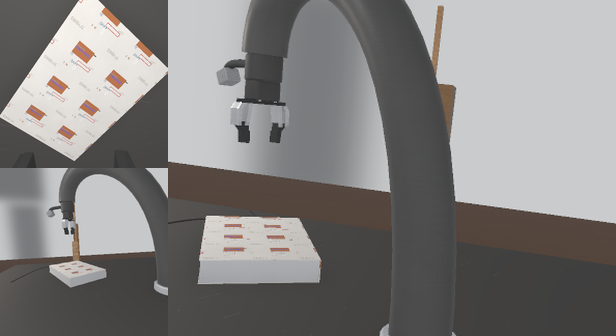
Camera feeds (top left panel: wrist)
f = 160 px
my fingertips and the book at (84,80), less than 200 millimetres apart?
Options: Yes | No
Yes
